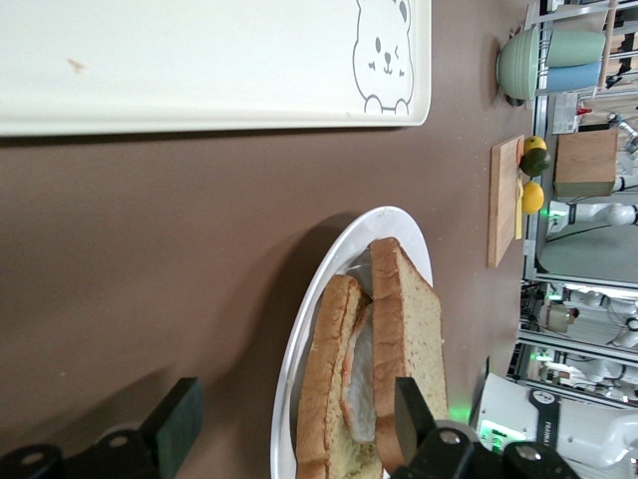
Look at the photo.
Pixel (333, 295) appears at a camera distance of twenty-four centimetres.
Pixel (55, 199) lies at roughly twelve centimetres from the camera.
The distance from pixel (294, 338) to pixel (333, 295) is six centimetres.
